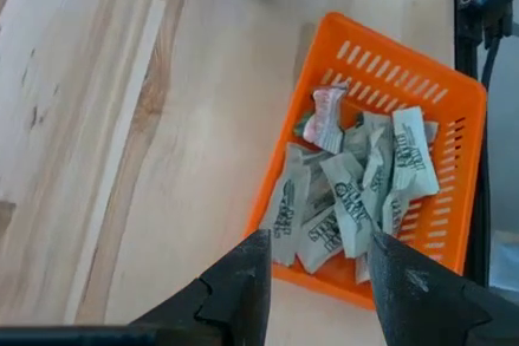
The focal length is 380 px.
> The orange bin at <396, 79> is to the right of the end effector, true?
yes
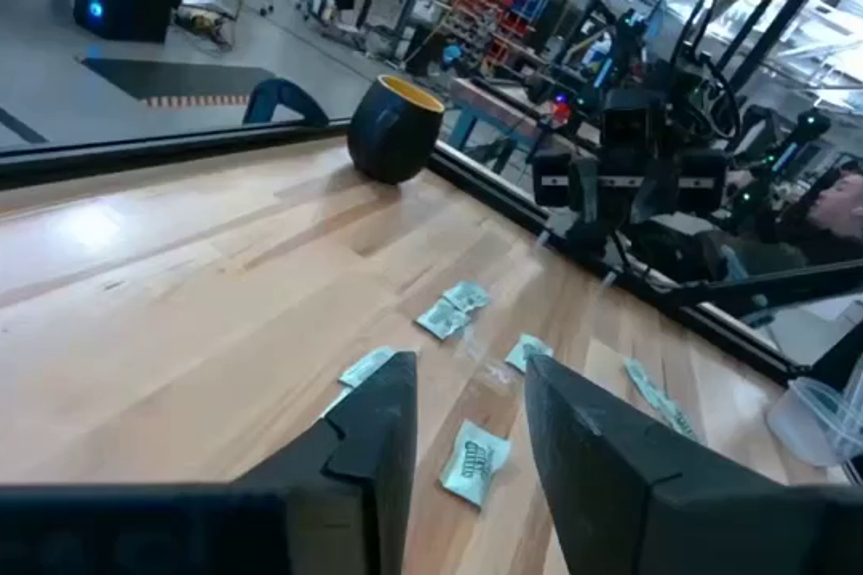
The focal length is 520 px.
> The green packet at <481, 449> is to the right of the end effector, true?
yes
